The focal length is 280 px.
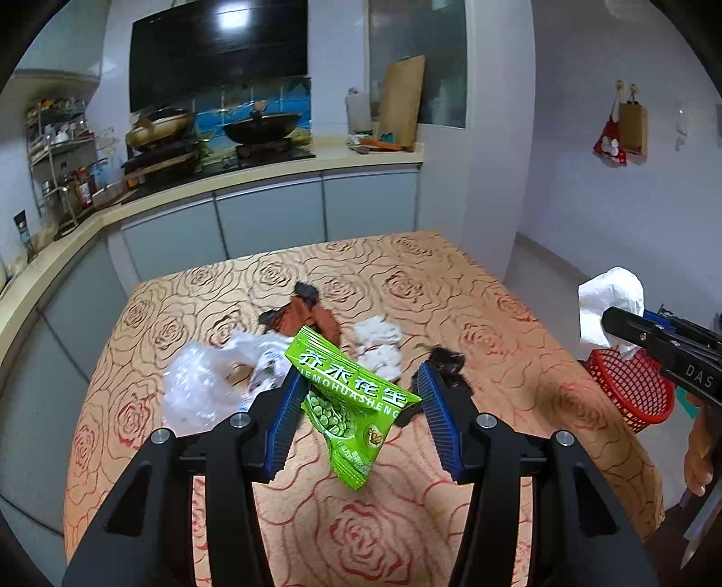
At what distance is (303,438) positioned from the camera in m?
0.224

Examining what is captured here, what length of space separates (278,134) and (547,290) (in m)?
1.784

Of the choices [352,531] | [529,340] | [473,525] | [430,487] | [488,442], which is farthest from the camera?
[529,340]

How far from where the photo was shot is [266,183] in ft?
2.610

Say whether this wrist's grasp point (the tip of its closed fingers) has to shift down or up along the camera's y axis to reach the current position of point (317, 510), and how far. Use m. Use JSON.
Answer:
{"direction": "down", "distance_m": 0.129}

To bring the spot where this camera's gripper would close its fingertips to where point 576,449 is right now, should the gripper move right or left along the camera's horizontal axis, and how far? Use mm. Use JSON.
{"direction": "right", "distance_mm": 62}

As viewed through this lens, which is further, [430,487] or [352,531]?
[430,487]

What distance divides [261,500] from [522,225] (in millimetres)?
2511

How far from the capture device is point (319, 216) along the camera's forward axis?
926 mm

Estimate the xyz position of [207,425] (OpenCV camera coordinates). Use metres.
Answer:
(-0.121, 0.099, 0.180)

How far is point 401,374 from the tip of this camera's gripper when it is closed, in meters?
0.143

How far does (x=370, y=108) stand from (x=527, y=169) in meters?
0.819

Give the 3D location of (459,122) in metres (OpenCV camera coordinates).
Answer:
(0.308, -0.553, 0.698)

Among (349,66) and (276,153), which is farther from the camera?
(349,66)

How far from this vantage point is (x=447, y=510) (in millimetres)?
165

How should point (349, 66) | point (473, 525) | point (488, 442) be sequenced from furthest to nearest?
point (349, 66) > point (488, 442) > point (473, 525)

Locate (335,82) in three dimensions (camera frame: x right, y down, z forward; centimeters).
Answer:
(-12.8, -109.3, 107.8)

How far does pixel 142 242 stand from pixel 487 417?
1016mm

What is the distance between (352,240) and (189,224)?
1.950 ft

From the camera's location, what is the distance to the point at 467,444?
0.220 feet

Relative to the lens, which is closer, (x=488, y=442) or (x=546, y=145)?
(x=488, y=442)

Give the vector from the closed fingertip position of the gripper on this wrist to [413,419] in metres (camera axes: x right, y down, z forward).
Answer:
(0.050, 0.076, 0.108)

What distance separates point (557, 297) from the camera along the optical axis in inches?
58.29

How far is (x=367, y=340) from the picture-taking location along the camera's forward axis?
0.907ft

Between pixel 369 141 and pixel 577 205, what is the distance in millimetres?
1618

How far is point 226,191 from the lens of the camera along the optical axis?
756mm

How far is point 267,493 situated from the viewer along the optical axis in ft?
0.585
